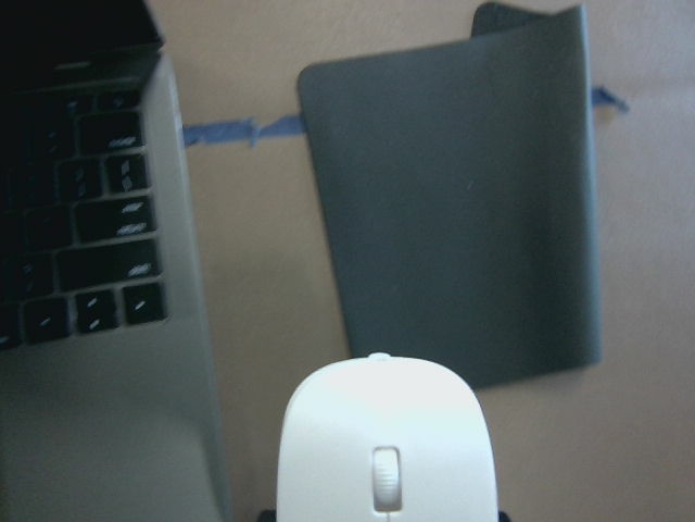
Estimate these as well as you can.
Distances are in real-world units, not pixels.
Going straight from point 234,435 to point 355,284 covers 8.5 centimeters.
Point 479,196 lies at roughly 24.0 centimeters from the camera.
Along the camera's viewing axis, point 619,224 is 25.4 centimeters out.
